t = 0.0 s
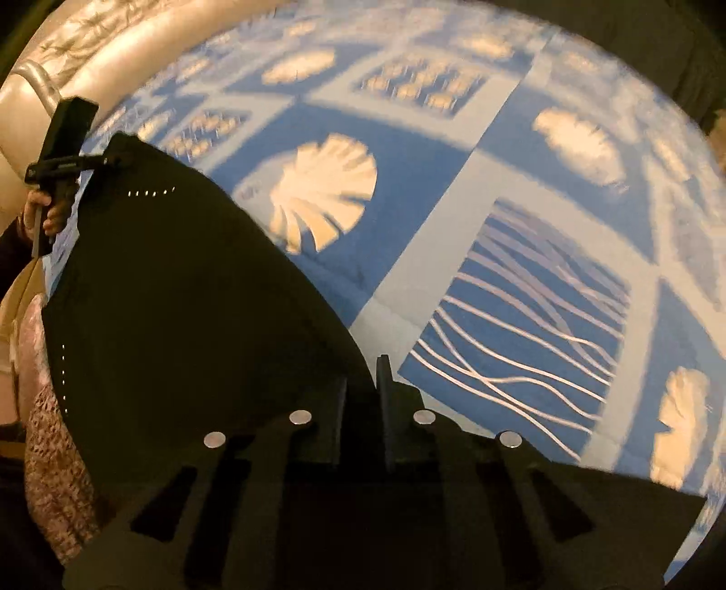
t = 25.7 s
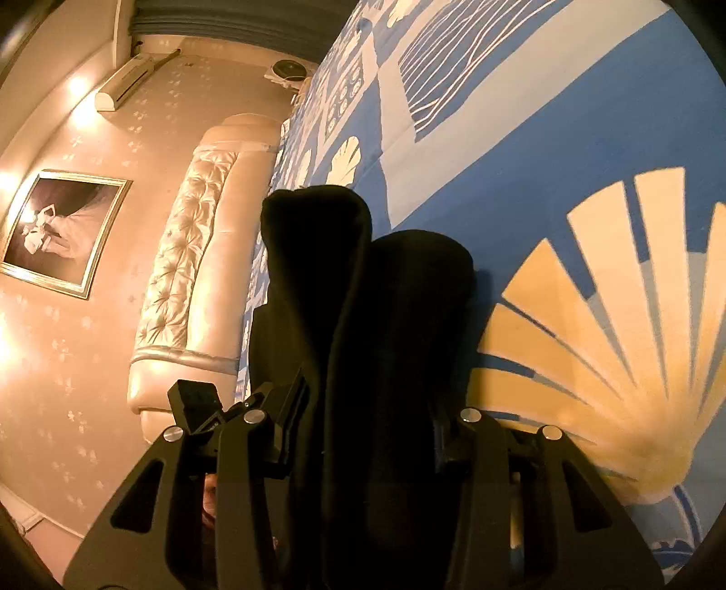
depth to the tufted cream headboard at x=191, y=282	1172 millimeters
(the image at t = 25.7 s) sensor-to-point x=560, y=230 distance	72 millimeters
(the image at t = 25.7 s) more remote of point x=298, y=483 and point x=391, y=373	point x=391, y=373
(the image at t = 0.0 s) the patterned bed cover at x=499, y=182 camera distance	214 millimeters
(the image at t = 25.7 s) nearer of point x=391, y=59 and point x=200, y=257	point x=391, y=59
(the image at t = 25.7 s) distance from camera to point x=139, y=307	1224 millimeters
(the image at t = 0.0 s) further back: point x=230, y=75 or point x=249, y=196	point x=230, y=75
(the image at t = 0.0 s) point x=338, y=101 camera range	284 millimeters
